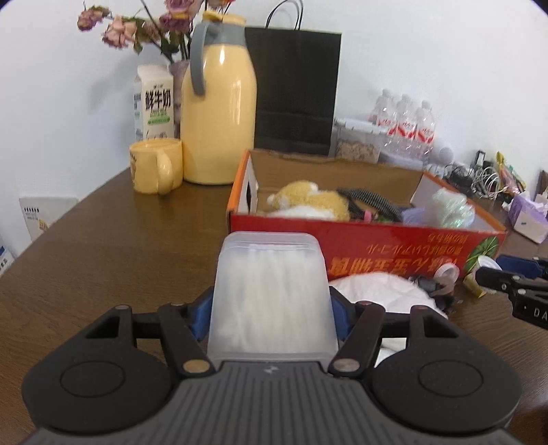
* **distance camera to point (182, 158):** 42.3 centimetres
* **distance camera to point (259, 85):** 49.2 centimetres
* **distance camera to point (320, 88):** 48.2 centimetres
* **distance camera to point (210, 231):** 30.3 centimetres
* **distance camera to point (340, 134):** 52.0 centimetres
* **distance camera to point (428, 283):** 21.5 centimetres
